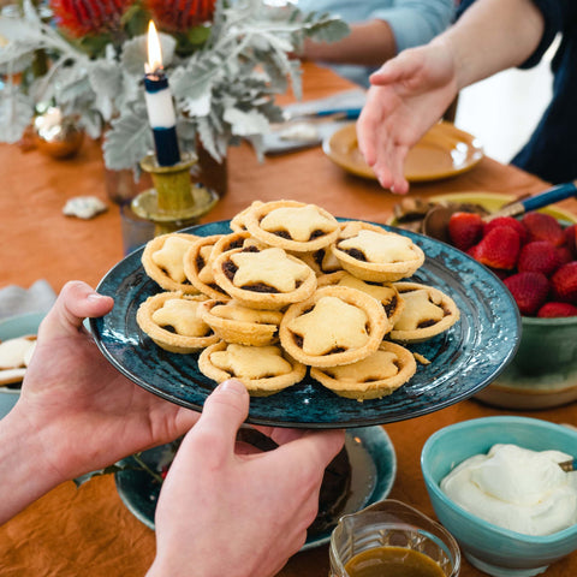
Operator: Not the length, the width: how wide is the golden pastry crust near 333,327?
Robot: 7.4 centimetres
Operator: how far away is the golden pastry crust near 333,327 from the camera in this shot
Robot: 63.0 centimetres
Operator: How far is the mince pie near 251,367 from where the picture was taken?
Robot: 61.9 centimetres
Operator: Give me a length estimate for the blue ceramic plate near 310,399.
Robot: 28.3 centimetres
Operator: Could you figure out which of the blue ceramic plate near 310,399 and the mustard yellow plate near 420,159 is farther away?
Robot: the mustard yellow plate
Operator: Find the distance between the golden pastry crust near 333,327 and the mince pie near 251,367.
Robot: 6.3 centimetres
